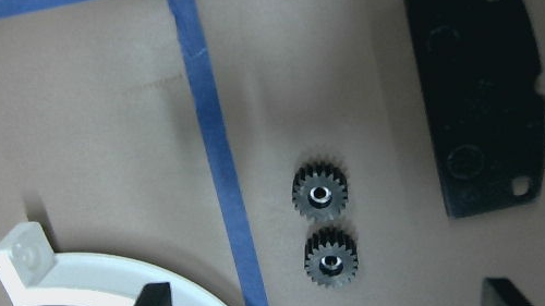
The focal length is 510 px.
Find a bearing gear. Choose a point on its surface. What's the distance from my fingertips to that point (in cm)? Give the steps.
Where the fingertips would meet: pixel (323, 291), depth ≈ 16.0 cm
Bearing gear: pixel (330, 248), depth ≈ 20.5 cm
Ahead = object depth − fingertip depth = 20.5 − 16.0 = 4.5 cm
Right of the fingertips ≈ 0.6 cm
Down from the fingertips ≈ -0.1 cm
Distance = √(ahead² + right² + down²) = √(4.5² + 0.6² + (-0.1)²) = 4.5 cm
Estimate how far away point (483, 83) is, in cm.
17.7
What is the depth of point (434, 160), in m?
0.197
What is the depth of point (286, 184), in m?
0.203
